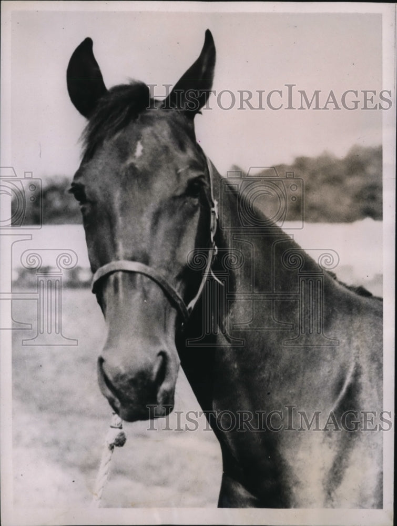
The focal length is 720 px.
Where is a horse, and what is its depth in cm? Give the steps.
Position in the image: (225, 302)
Opposite edges: (74, 52), (346, 505)
Size in pixels = √((346 - 74)² + (505 - 52)²) = 528 px
Real size ≈ 92.8 cm
Depth = focal length × real size / size in pixels = 720 × 92.8 / 528 = 126.5 cm
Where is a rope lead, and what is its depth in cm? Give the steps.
Position in the image: (107, 454)
Opposite edges: (94, 505), (119, 416)
Size in pixels = √((119 - 94)² + (505 - 416)²) = 92 px
Real size ≈ 16.8 cm
Depth = focal length × real size / size in pixels = 720 × 16.8 / 92 = 131.5 cm
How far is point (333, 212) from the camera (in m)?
1.323
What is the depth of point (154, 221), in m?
1.189
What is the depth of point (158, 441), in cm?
131.7
